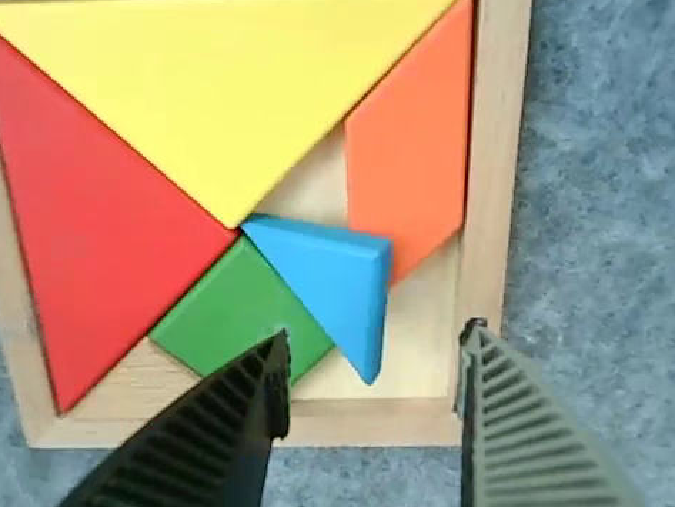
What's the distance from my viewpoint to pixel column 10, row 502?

Approximately 19.4 centimetres

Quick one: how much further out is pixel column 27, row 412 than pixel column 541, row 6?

Approximately 3.2 centimetres

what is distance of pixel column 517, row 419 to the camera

Approximately 9.7 centimetres

